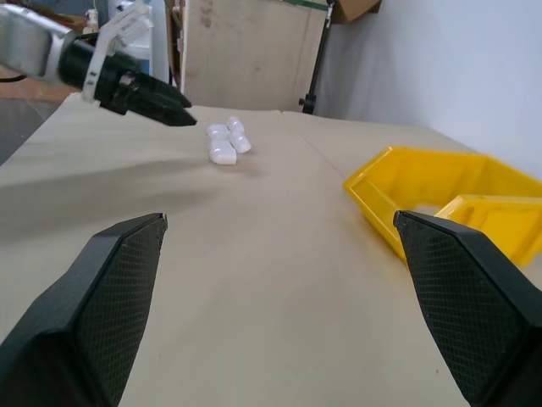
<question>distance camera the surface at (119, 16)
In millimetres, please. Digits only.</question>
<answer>336</answer>
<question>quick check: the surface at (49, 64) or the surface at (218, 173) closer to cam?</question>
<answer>surface at (49, 64)</answer>
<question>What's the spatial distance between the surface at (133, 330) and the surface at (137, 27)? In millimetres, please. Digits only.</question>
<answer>358</answer>
